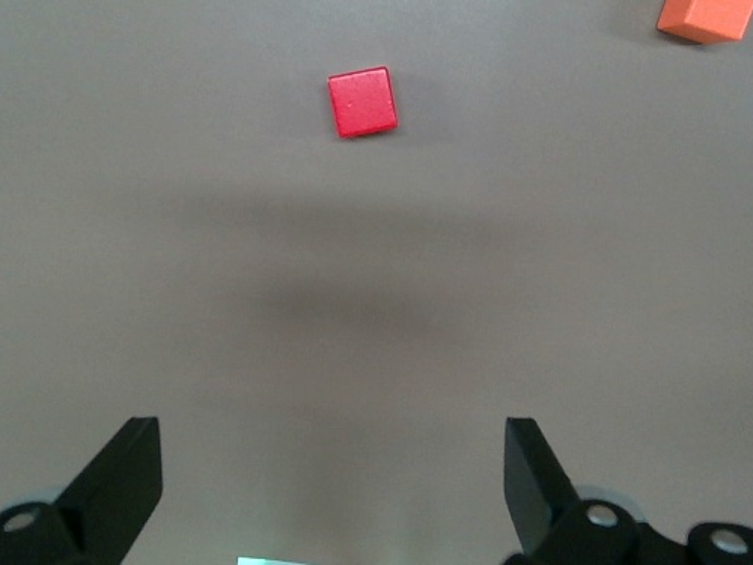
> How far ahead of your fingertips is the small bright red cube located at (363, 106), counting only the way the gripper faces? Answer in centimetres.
31.7cm
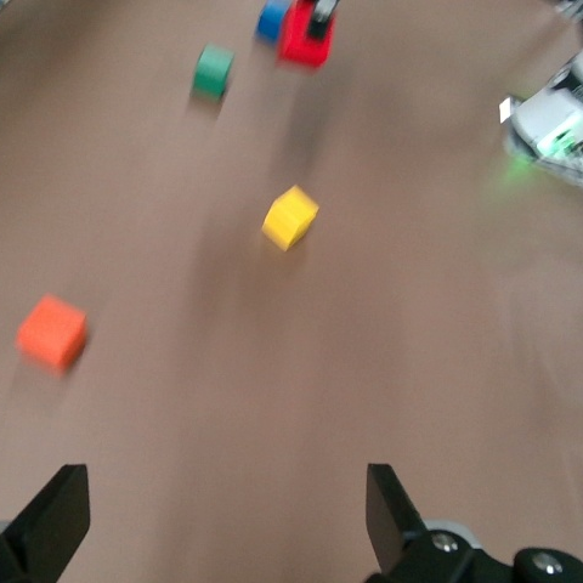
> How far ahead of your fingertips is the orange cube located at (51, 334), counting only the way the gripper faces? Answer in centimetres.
32.6cm
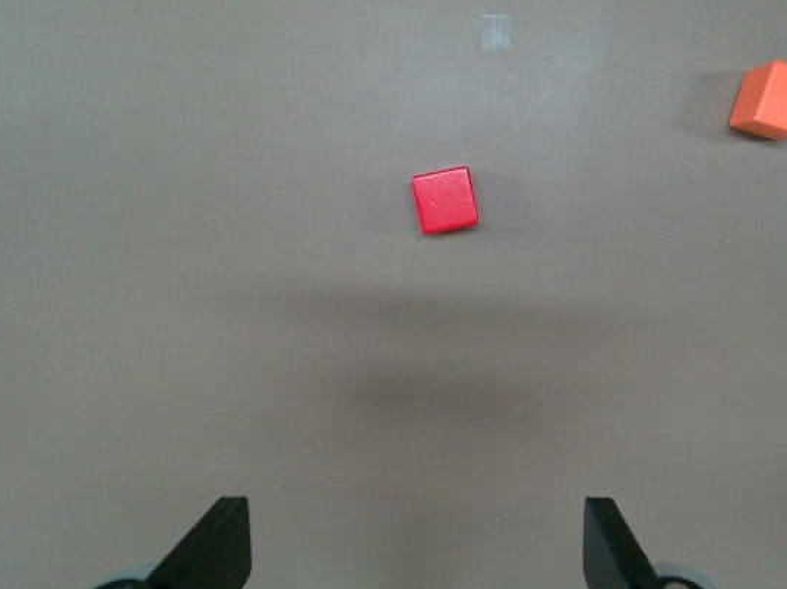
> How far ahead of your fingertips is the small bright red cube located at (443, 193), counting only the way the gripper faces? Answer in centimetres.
32.3cm
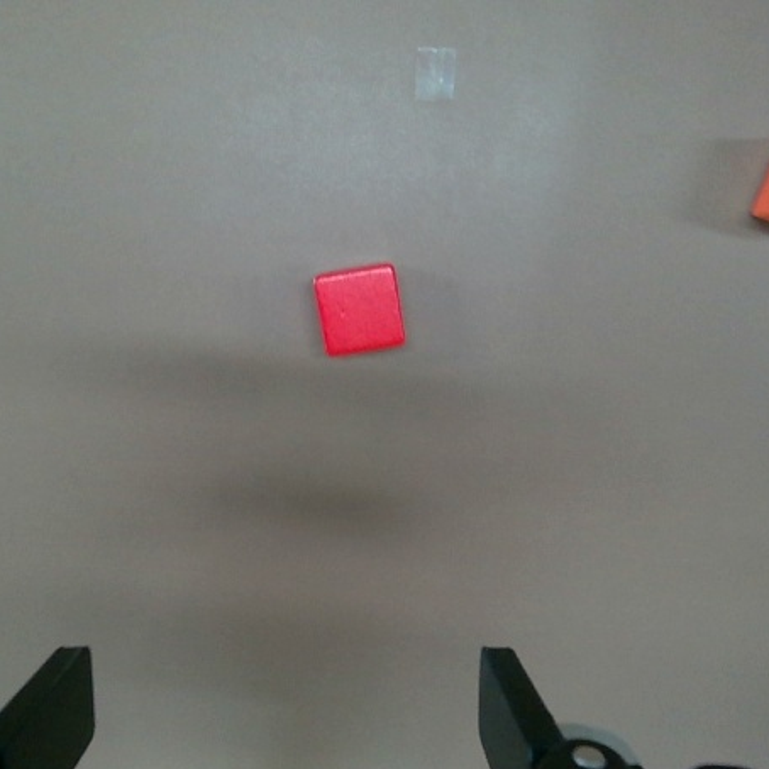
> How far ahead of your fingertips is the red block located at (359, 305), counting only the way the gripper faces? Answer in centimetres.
24.1cm
